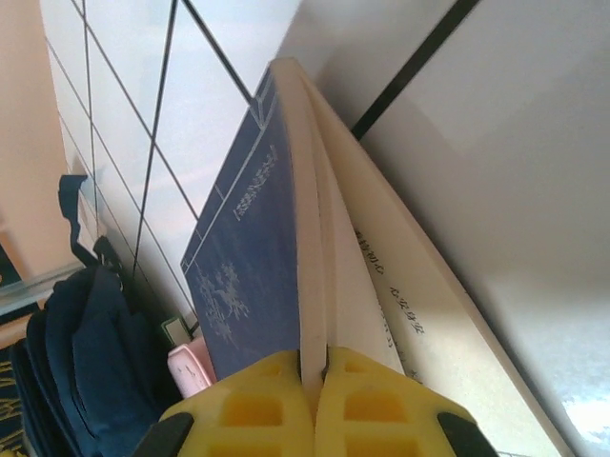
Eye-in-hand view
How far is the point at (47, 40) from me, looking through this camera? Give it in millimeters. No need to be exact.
344 millimeters.
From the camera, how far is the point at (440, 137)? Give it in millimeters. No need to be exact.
88 millimeters.
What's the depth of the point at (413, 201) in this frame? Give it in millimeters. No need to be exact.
100 millimeters.
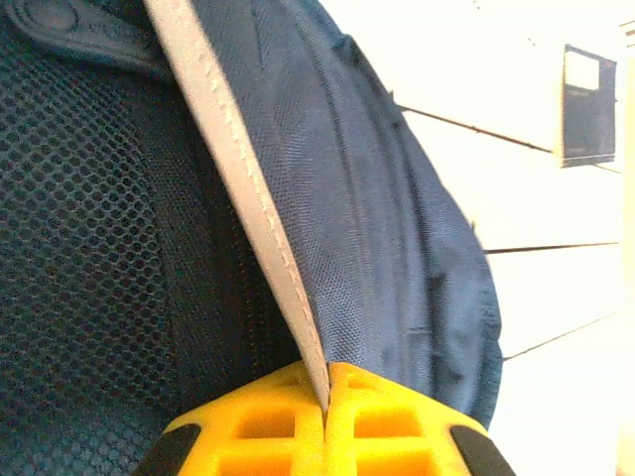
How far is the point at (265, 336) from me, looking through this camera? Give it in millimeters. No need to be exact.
90 millimeters.
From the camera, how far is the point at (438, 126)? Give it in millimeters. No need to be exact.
286 millimeters.
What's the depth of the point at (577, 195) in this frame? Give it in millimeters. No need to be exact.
459 millimeters.
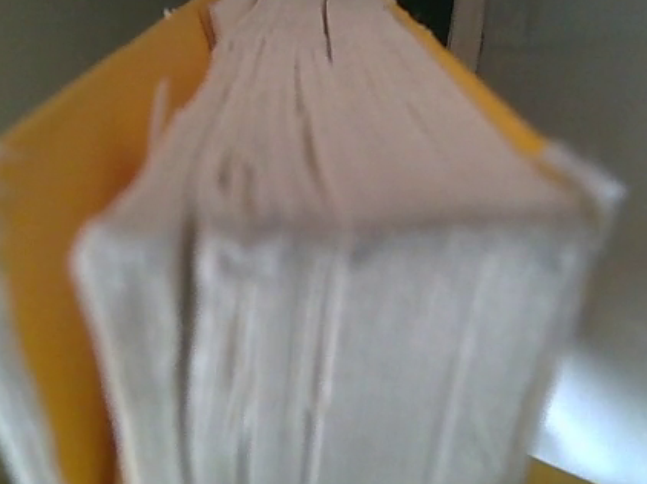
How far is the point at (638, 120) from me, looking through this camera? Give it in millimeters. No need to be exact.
239 millimeters.
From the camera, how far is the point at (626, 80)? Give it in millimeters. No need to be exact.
245 millimeters.
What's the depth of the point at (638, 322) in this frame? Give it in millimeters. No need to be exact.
235 millimeters.
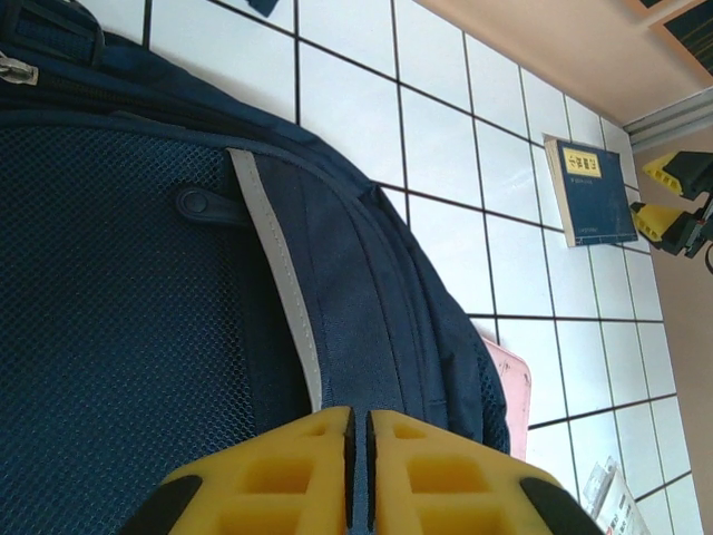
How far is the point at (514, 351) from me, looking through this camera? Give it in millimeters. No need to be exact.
404 millimeters.
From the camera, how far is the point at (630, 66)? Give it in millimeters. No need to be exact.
572 millimeters.
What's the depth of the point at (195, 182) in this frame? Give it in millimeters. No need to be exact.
183 millimeters.
